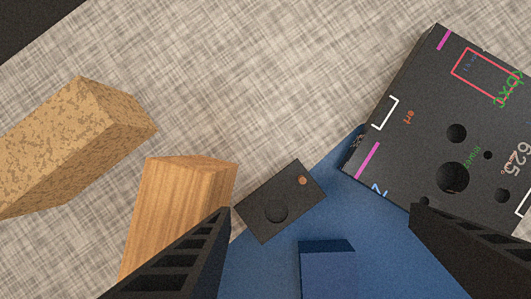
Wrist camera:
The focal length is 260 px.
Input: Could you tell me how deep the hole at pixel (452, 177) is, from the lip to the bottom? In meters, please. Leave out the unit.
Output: 0.017
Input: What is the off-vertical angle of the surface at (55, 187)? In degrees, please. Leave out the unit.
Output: 0
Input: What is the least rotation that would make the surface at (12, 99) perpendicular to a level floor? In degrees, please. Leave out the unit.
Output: 90
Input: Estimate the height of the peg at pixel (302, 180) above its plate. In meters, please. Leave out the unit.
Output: 0.016
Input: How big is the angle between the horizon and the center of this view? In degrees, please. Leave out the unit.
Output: 87
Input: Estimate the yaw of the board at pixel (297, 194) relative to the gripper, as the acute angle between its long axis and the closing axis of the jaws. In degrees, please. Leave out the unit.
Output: 36
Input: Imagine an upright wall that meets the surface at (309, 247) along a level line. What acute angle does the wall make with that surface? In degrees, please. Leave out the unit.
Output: 0
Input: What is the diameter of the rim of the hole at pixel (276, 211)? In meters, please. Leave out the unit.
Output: 0.022
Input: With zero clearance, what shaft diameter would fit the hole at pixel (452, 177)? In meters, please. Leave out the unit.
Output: 0.027
